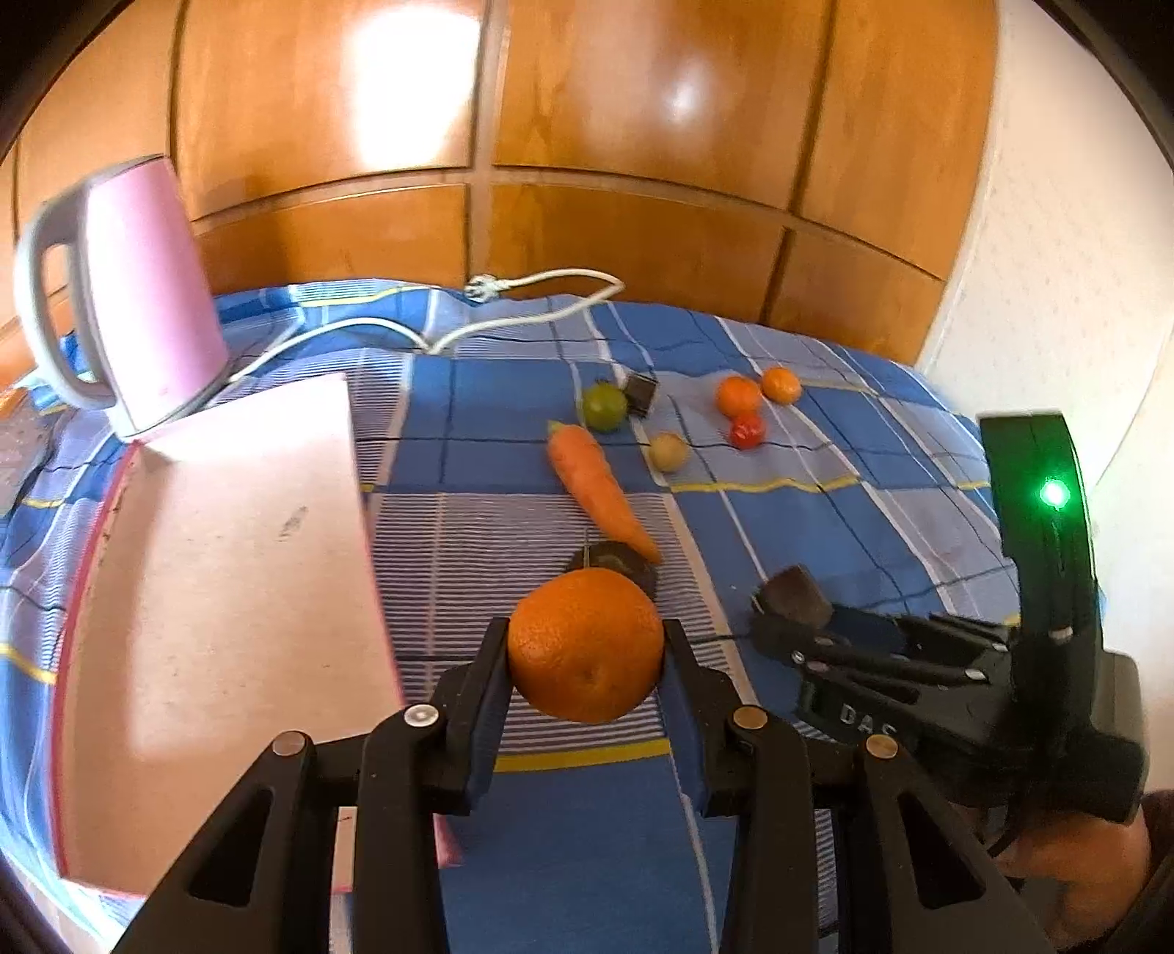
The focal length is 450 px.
Would a depth camera at this viewpoint give the carrot a greater depth reading than the orange at (585, 647)?
yes
Suppose the lens is sharp at the distance of the carrot. Is the orange at (585, 647) blurry from being in front of the focus or behind the focus?
in front of the focus
